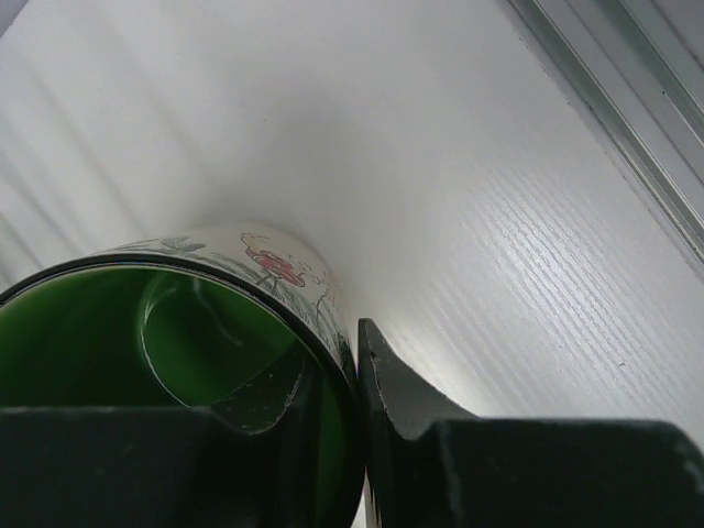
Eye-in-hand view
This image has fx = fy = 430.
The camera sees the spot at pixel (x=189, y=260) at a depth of 94 millimeters.
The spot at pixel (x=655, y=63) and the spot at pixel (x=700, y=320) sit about 105 millimeters from each other.
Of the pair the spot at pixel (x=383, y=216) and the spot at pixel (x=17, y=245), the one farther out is the spot at pixel (x=17, y=245).
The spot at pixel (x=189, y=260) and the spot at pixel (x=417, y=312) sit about 126 millimeters from each other.
